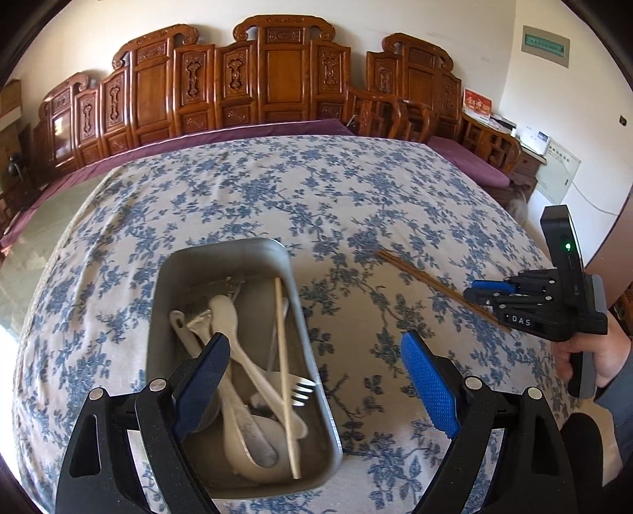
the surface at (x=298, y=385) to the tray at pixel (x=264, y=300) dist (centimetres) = 10.0
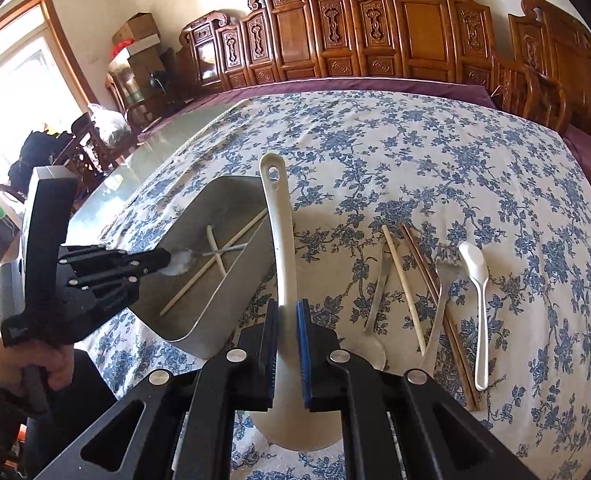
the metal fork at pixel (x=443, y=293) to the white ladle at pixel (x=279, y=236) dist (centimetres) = 16.7
